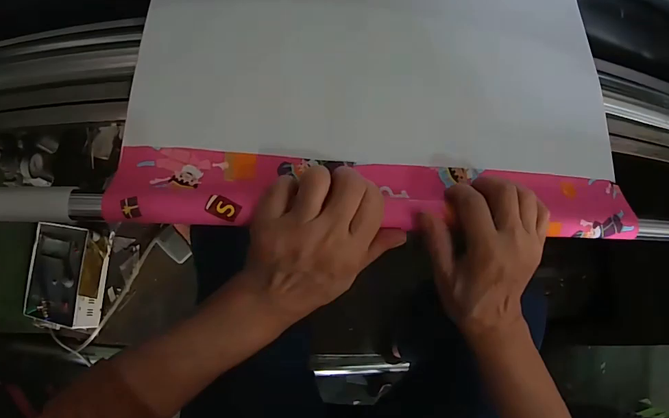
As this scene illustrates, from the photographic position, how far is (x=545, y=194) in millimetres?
347

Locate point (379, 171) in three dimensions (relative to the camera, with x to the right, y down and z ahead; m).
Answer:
(0.036, -0.030, 0.335)

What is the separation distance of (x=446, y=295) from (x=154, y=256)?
0.76 m

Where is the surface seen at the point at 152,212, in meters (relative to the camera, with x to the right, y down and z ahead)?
(-0.130, 0.002, 0.281)

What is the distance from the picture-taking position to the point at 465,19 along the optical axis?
363 millimetres

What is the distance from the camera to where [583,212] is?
0.33 m

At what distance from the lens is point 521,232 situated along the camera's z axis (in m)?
0.28

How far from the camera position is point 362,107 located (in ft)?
1.12

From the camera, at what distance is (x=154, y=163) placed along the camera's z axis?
311 mm

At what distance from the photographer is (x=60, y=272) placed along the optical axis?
2.430 ft

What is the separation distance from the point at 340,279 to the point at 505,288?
0.407 ft

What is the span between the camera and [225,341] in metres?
0.29

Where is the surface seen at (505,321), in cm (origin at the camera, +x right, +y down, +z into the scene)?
(13.4, 8.6, 29.9)

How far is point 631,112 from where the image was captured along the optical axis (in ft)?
1.27

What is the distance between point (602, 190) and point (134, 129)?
1.426 feet

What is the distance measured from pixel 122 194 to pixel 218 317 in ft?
0.38
